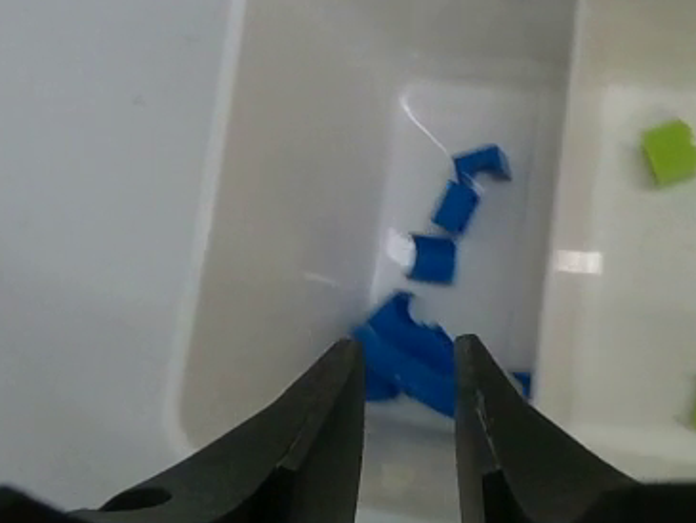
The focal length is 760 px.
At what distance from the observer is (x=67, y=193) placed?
13.31 inches

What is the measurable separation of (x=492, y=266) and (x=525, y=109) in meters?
0.056

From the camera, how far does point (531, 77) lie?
9.88 inches

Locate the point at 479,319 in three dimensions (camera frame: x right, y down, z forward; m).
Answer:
(0.045, 0.020, 0.255)

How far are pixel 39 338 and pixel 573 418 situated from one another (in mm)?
224

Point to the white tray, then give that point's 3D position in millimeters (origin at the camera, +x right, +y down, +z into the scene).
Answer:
(229,174), at (-30, -23, 201)

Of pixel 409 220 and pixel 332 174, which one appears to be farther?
pixel 409 220

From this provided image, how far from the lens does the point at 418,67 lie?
0.265 meters

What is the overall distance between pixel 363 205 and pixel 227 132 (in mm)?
75

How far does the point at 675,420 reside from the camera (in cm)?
22.3

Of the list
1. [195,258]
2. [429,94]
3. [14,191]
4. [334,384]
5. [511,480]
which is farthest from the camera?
[14,191]

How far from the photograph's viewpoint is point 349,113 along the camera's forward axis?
25.1 cm

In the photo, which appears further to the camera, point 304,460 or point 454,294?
point 454,294

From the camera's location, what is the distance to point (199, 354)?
0.649 feet

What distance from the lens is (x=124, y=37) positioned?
338 mm

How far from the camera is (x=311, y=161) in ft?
0.766

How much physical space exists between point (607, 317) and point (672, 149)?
0.057 meters

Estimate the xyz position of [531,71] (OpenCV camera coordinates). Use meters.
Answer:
(0.061, -0.064, 0.247)
